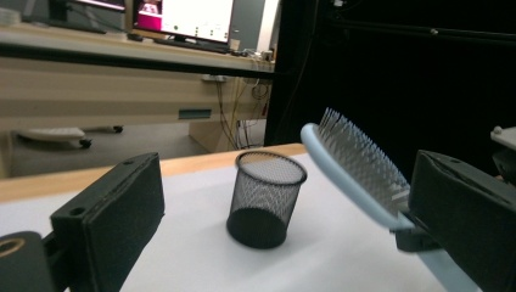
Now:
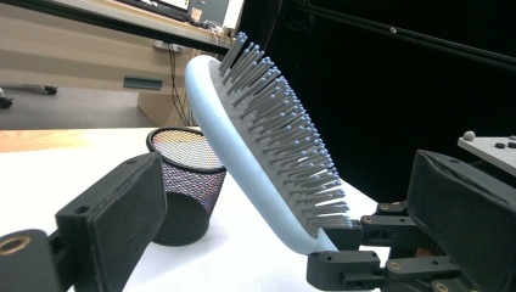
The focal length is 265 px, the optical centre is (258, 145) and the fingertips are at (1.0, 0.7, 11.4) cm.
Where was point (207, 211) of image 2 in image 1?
[285, 220]
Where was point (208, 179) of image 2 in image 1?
[287, 192]
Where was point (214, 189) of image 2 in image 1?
[291, 200]
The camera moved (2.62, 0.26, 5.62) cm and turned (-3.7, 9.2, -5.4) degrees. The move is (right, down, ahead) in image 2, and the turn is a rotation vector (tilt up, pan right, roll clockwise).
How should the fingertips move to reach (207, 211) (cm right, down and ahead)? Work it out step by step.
In image 1: (285, 220)
Lens distortion: small
Without the rotation = (285, 220) rotated by (3.7, -9.2, 5.4) degrees = (236, 202)
Disparity in x = 236 − 207 = 29 px
Pixels from centre = 236 − 258 = -22 px
Depth = (focal length × move right − pixels from centre × move ahead) / disparity = (265 × 2.62 − (-22) × 5.62) / 29 = (694.3 − (-123.64)) / 29 = 817.94 / 29 = 28.2 cm
Right of the camera = (x − centre x) × depth / focal length = (207 − 258) × 28.2 / 265 = -5.4 cm
Down from the camera = (y − centre y) × depth / focal length = (211 − 145) × 28.2 / 265 = 7.0 cm
From the fingertips = (right, down, depth) − fingertips = (-5.4, 7.0, 28.2) − (1.0, 0.7, 11.4) = (-6.4, 6.3, 16.8) cm
Between the fingers? no
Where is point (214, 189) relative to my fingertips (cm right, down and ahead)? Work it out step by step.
In image 1: (291, 200)
Lens distortion: small
Without the rotation = (291, 200) rotated by (3.7, -9.2, 5.4) degrees = (244, 183)
Disparity in x = 244 − 214 = 30 px
Pixels from centre = 244 − 258 = -14 px
Depth = (focal length × move right − pixels from centre × move ahead) / disparity = (265 × 2.62 − (-14) × 5.62) / 30 = (694.3 − (-78.68)) / 30 = 772.98 / 30 = 25.8 cm
Right of the camera = (x − centre x) × depth / focal length = (214 − 258) × 25.8 / 265 = -4.3 cm
Down from the camera = (y − centre y) × depth / focal length = (189 − 145) × 25.8 / 265 = 4.3 cm
From the fingertips = (right, down, depth) − fingertips = (-4.3, 4.3, 25.8) − (1.0, 0.7, 11.4) = (-5.3, 3.6, 14.4) cm
Between the fingers? no
